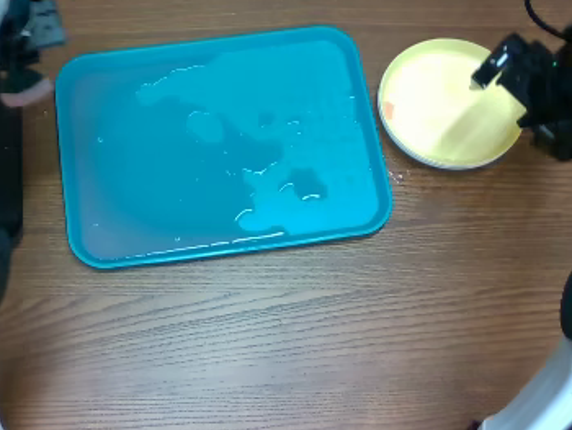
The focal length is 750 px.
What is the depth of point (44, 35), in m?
0.692
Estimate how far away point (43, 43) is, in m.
0.690
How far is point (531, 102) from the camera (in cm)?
77.9
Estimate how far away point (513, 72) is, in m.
0.785
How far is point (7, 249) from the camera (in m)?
0.580
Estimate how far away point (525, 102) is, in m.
0.782
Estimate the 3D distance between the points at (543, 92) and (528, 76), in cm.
3.7
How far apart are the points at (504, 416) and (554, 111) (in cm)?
31.3
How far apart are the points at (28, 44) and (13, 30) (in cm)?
4.0
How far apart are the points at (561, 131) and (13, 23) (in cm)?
56.7
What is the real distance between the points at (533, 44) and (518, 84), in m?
0.048
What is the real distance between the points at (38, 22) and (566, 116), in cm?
55.2
